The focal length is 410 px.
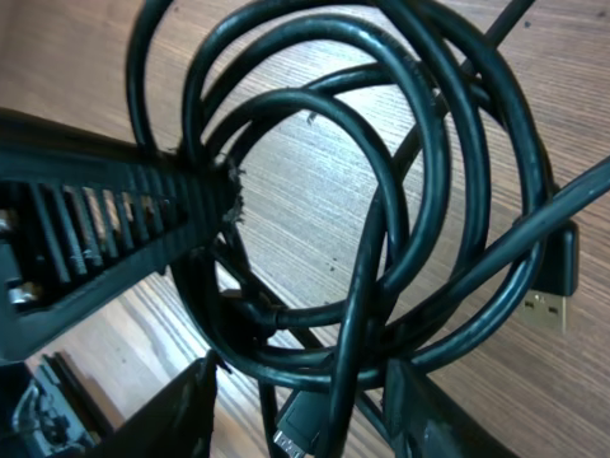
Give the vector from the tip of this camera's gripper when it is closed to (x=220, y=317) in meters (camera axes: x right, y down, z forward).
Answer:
(-0.028, -0.006, 0.041)

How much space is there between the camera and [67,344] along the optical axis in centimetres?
46.5

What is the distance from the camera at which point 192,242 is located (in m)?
0.128

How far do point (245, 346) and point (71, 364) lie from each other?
42.1 centimetres

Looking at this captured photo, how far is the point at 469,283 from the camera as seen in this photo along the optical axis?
9.8 cm

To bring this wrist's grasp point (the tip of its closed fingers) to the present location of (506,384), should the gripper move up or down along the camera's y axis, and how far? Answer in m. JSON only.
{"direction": "down", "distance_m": 0.053}

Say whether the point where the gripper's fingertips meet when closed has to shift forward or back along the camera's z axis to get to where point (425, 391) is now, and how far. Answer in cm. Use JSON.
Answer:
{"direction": "back", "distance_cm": 2.0}

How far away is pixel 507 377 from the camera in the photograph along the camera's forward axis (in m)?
0.230

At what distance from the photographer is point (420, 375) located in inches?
3.23

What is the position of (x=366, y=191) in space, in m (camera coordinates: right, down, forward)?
(0.042, -0.026, 0.285)

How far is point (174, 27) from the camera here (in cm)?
40.9

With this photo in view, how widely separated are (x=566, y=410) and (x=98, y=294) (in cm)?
23.1

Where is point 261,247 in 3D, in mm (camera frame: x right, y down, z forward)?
(-35, 15, 329)

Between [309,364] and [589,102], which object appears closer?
[309,364]

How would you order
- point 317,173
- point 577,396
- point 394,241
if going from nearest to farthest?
point 394,241 → point 577,396 → point 317,173

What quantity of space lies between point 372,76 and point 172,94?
34.3 cm

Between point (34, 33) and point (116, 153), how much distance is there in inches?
24.11

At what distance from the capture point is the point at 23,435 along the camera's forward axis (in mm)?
435

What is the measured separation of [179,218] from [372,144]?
0.207 feet

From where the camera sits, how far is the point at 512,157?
0.238 metres

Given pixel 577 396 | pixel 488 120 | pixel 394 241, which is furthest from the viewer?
pixel 488 120

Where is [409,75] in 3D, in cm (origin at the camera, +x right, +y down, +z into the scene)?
(2.3, -3.4, 9.1)

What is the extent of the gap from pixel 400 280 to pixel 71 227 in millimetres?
90

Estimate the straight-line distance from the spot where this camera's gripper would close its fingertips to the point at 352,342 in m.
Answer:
0.015

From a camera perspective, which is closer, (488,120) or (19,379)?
(488,120)

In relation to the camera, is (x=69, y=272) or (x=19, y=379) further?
(x=19, y=379)

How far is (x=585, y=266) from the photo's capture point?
21.5 cm
